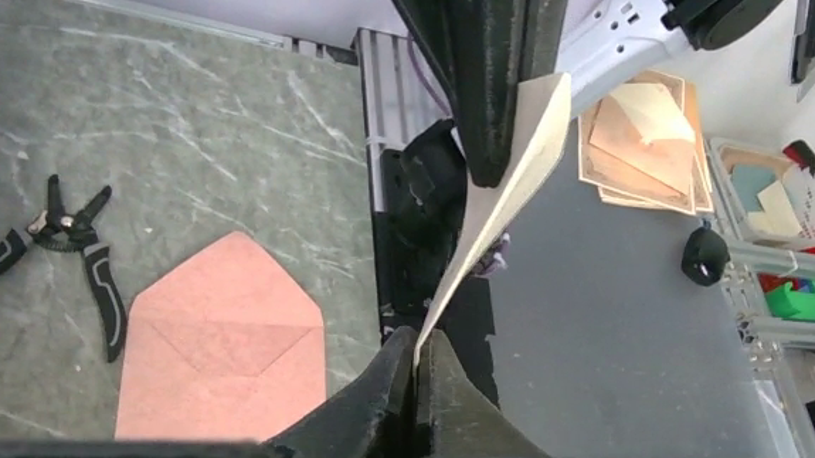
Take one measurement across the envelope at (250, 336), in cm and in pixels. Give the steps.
Actual size ≈ 16.2 cm
Endpoints: (128, 336), (323, 336)
Size in pixels = 323 - 128 = 195 px
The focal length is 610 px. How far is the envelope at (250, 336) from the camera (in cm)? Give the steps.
Depth = focal length × actual size / size in pixels = 610 × 16.2 / 195 = 50.7 cm
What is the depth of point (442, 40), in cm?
15.6
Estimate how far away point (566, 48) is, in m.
0.479
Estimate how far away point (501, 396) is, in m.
0.617
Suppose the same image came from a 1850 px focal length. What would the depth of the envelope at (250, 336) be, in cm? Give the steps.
Depth = focal length × actual size / size in pixels = 1850 × 16.2 / 195 = 153.7 cm
